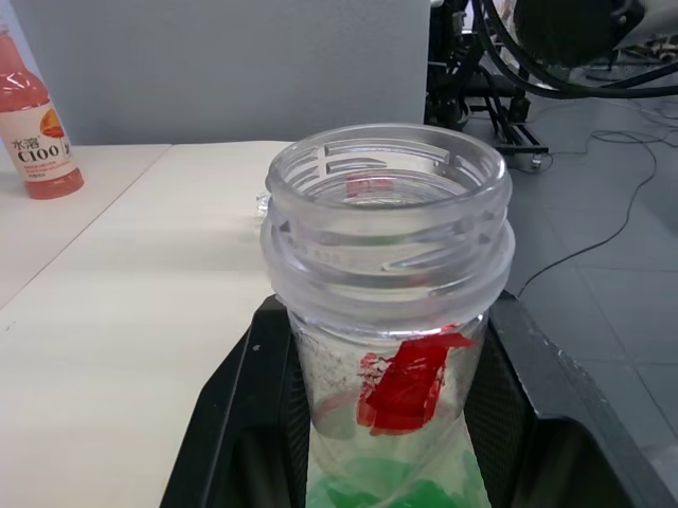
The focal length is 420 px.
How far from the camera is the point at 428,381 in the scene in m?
0.06

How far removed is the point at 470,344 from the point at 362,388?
18 mm

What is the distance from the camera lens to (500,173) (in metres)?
0.06

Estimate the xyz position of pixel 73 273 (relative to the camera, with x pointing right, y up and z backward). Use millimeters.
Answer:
(-237, -18, -372)

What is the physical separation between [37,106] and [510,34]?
49.7 cm

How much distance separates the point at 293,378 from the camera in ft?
0.22

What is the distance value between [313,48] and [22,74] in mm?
365

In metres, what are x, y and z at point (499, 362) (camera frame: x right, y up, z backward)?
(0.025, -0.017, -0.063)

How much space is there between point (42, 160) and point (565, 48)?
1.740 feet

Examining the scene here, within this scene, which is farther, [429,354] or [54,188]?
[54,188]

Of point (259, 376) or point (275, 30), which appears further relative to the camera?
point (275, 30)

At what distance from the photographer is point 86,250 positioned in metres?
0.40

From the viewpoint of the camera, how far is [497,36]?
10.25 inches

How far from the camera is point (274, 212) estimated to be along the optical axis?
0.200ft

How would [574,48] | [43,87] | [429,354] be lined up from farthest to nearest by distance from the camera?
[43,87], [574,48], [429,354]

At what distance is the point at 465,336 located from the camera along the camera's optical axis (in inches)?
2.44

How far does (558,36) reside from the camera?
0.755ft

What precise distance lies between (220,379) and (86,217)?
47.6 cm

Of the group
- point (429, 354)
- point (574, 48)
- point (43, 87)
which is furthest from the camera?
point (43, 87)

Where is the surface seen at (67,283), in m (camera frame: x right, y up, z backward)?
(-0.235, -0.026, -0.361)

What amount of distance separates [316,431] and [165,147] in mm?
642

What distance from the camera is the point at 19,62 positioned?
459 millimetres

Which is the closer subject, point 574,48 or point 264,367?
point 264,367
